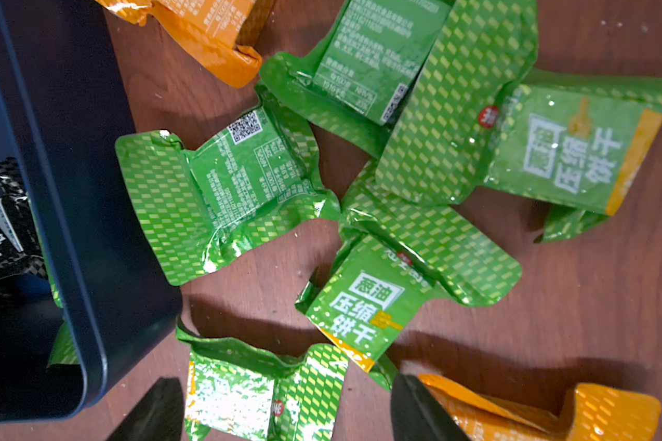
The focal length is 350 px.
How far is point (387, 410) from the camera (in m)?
0.158
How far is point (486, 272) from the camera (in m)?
0.126
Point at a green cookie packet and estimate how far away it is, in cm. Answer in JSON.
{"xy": [414, 256], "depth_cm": 13.0}
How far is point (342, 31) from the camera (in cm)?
11.9
